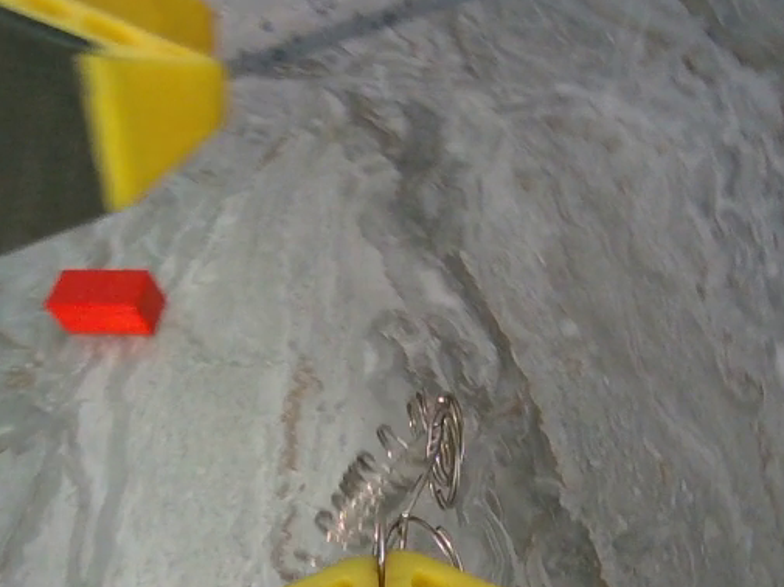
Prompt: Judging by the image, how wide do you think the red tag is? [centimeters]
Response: 4.0

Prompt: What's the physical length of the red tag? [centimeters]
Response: 6.8

